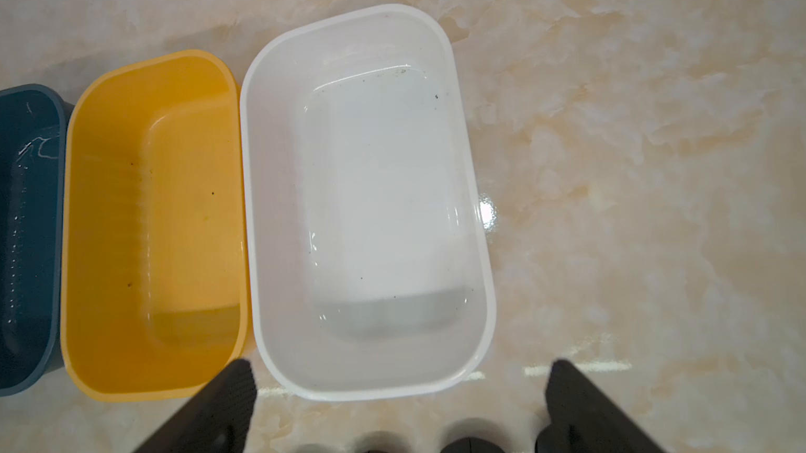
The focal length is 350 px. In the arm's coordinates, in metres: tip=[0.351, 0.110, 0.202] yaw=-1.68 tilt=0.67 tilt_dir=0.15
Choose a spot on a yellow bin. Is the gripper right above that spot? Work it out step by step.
Yellow bin: pixel (155, 257)
Spot straight below the gripper: (450, 301)
Error right in the picture ≈ -0.278 m
Error up in the picture ≈ 0.028 m
Picture right, in the arm's axes = (cos(yaw), sin(yaw)) = (cos(-1.68), sin(-1.68)) = (-0.109, -0.994)
Picture up, in the arm's axes = (-sin(yaw), cos(yaw)) = (0.994, -0.109)
Move = error right × picture right + error up × picture up = -0.278 × (-0.109, -0.994) + 0.028 × (0.994, -0.109) = (0.058, 0.273) m
New position = tip + move = (0.351, 0.110) + (0.058, 0.273) = (0.409, 0.383) m
Length of the move = √(0.058² + 0.273²) = 0.279 m
Lined up (within 0.02 m)? 0.279 ≥ 0.02, so no
